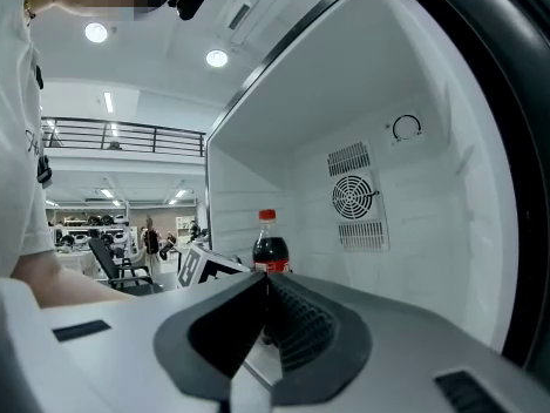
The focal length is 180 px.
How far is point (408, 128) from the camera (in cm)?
23.8
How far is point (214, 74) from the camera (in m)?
3.847
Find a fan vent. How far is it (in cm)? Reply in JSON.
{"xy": [353, 198], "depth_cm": 31.9}
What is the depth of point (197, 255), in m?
0.217
